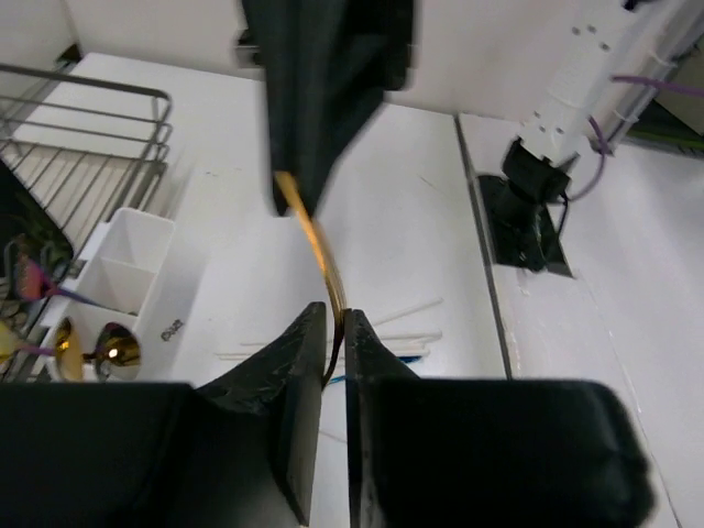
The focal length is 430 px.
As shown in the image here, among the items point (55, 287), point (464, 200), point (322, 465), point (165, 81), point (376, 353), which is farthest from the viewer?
point (165, 81)

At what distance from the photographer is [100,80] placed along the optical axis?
49.8 centimetres

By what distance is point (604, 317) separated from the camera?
587mm

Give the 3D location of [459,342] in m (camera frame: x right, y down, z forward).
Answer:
(0.130, 0.091, 0.525)

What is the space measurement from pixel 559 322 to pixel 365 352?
542mm

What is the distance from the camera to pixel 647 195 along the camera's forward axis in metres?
0.80

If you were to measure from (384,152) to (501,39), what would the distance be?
11.46 inches

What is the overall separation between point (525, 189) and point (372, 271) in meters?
0.24

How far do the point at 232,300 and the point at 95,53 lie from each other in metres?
0.62

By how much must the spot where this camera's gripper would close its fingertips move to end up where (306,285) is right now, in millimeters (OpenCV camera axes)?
(-51, 5, 391)

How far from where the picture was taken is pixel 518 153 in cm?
57.7

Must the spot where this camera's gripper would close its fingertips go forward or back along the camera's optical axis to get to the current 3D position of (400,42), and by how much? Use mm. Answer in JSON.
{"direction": "forward", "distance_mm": 19}

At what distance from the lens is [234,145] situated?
0.69 meters

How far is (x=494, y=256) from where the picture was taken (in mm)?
619

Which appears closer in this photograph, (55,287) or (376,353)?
(376,353)

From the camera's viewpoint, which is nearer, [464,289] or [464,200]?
[464,289]

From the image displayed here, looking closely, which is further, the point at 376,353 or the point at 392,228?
the point at 392,228

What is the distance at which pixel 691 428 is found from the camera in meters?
0.50

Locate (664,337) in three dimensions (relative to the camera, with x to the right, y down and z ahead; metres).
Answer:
(0.427, 0.094, 0.583)

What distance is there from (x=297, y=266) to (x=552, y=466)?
0.53m

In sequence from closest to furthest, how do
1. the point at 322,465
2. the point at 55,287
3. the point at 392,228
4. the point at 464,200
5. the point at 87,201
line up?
the point at 55,287 → the point at 322,465 → the point at 87,201 → the point at 392,228 → the point at 464,200

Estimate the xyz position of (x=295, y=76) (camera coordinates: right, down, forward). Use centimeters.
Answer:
(-1.7, -5.8, 13.0)

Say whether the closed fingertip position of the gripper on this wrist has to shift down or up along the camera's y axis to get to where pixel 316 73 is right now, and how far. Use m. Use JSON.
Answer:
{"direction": "up", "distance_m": 0.075}

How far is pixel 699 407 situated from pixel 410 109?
66.1 cm

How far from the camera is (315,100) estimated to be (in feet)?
0.43

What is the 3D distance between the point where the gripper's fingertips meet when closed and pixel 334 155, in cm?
5.8

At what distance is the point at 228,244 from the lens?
1.839 feet
